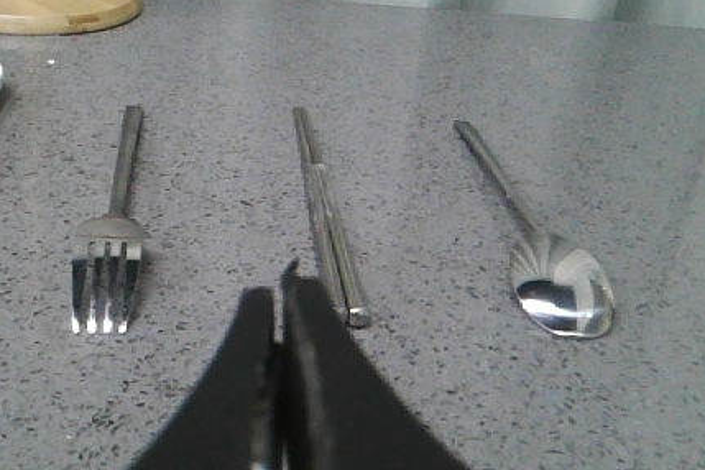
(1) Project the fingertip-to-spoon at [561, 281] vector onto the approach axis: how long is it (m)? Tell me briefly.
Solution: 0.161 m in the pointing direction.
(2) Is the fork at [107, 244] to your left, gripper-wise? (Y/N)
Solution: Y
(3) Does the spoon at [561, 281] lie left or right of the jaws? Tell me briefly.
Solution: Right, that's it.
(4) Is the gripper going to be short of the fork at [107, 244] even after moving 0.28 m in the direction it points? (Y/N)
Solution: N
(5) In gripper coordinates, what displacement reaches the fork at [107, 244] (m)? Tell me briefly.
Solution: Shift 0.061 m left, 0.069 m down and 0.153 m forward.
